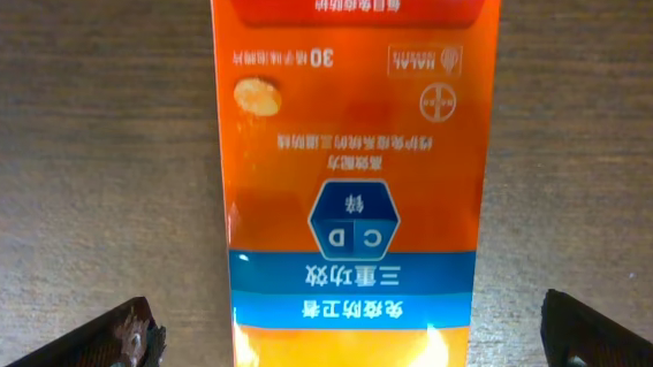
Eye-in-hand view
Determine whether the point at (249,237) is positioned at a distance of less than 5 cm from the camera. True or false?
false

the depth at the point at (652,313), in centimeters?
14.2 cm

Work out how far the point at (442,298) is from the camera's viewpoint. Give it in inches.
4.0 in

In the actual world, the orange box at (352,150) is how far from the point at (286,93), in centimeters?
2.2 cm

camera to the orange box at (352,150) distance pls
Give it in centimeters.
9.5 cm

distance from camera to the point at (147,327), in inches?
3.6 in

